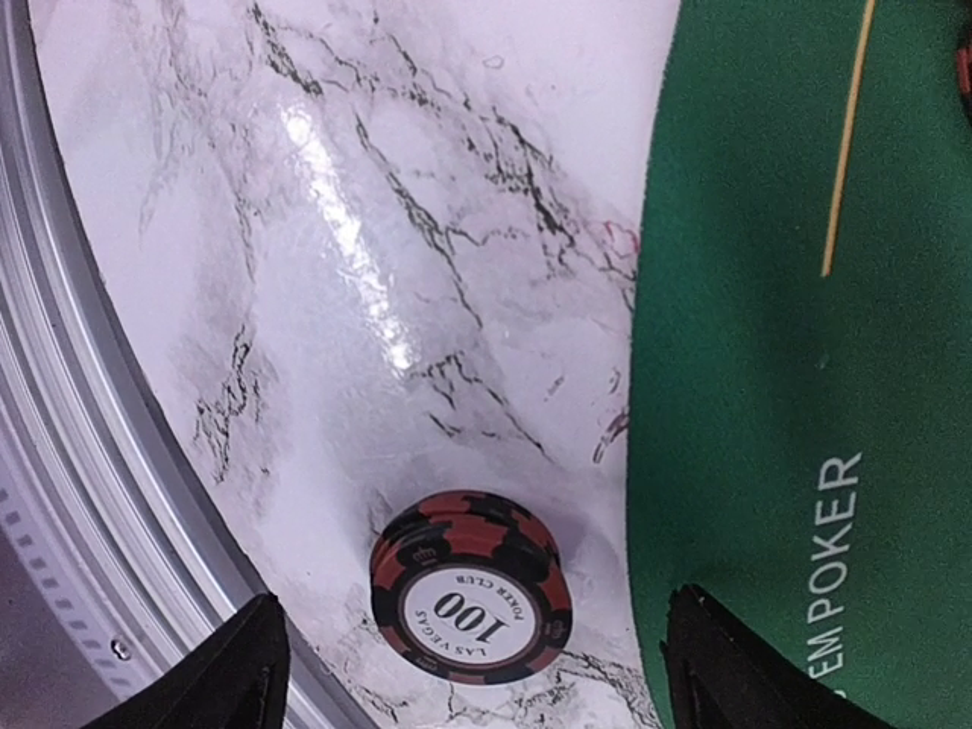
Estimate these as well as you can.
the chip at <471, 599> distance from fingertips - 8 mm
